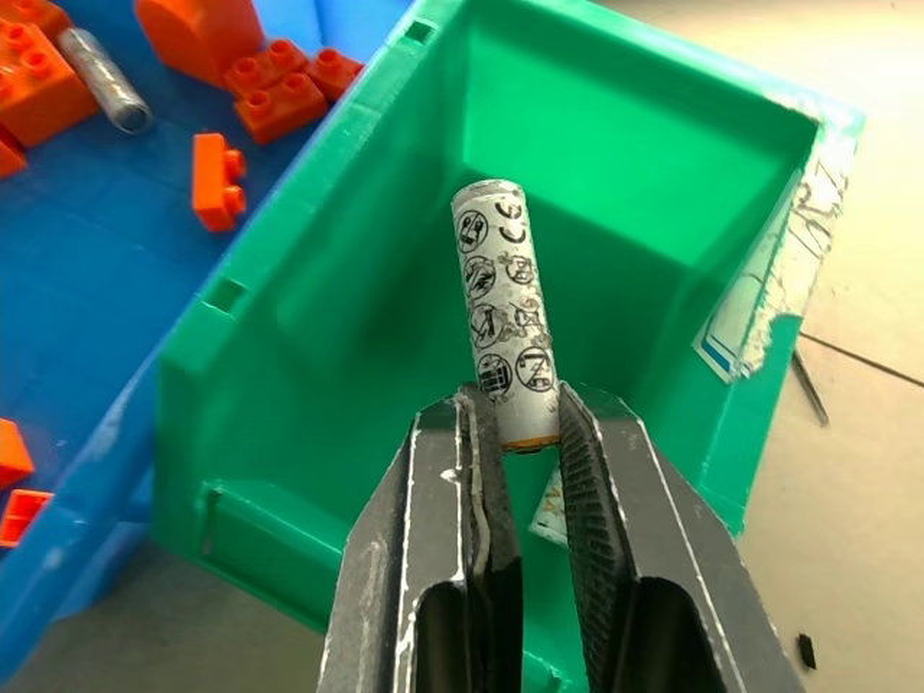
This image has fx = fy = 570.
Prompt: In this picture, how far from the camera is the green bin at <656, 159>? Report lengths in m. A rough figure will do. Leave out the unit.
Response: 0.17

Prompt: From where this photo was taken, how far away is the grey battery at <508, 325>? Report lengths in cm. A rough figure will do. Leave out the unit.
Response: 10

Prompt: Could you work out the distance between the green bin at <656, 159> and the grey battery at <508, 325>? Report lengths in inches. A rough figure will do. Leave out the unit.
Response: 4

